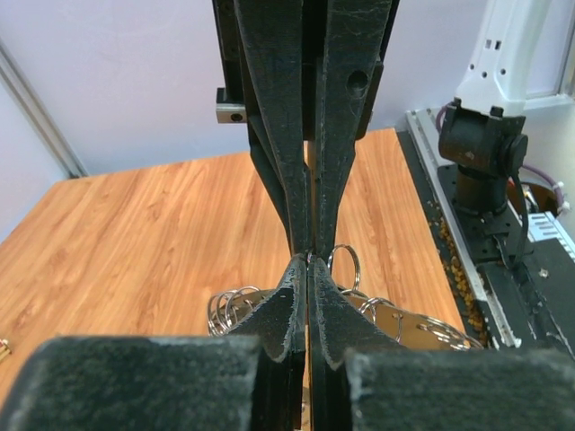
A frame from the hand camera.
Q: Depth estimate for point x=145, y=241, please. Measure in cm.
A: 61.7 centimetres, roughly.
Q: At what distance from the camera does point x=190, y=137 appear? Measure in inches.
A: Close to 32.6 inches.
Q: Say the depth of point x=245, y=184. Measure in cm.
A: Roughly 68.0 centimetres from the viewpoint.
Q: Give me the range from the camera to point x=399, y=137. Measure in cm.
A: It's about 72.5 centimetres away.
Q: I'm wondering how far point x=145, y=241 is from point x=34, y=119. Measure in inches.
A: It comes to 16.1 inches.
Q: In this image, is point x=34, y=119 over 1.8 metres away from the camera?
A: No
